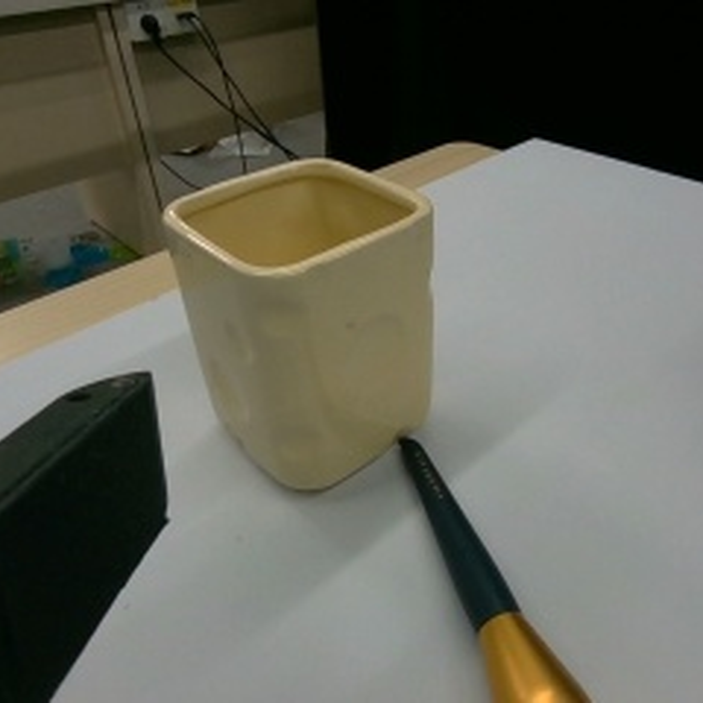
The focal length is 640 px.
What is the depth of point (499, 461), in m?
0.28
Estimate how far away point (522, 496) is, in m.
0.27
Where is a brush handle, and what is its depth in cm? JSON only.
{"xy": [461, 546], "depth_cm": 22.9}
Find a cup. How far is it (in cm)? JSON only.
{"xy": [303, 314], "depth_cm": 20.6}
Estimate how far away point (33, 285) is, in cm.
171.7
